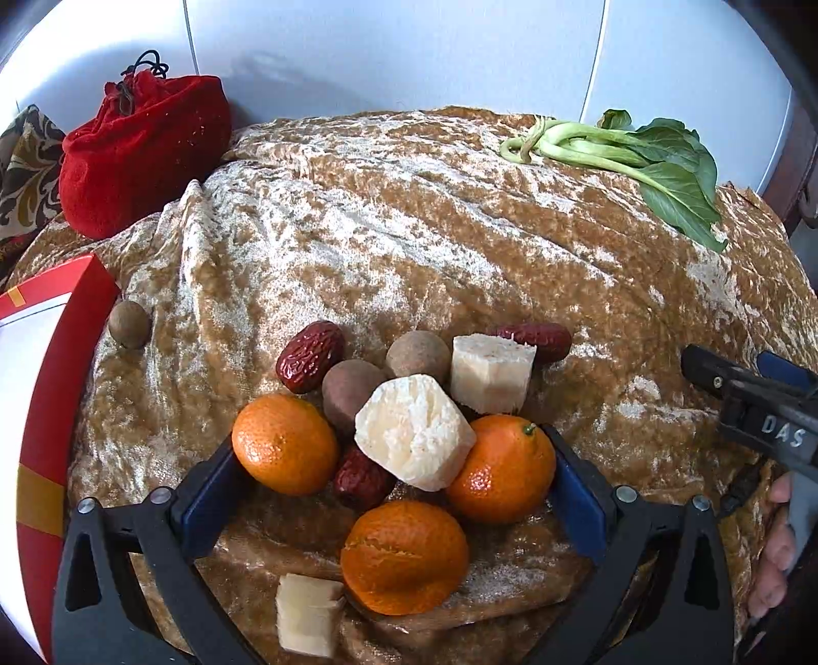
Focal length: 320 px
Q1. Which is closer to the camera if you compare the red velvet drawstring pouch located at (180, 130) and the pale cut chunk located at (308, 596)?
A1. The pale cut chunk.

Q2. Can I get the width of the big white peeled chunk located at (410, 428)?
A2. About 31 mm.

Q3. how far away is the big white peeled chunk located at (410, 428) from the camera in this shot
A3. About 79 mm.

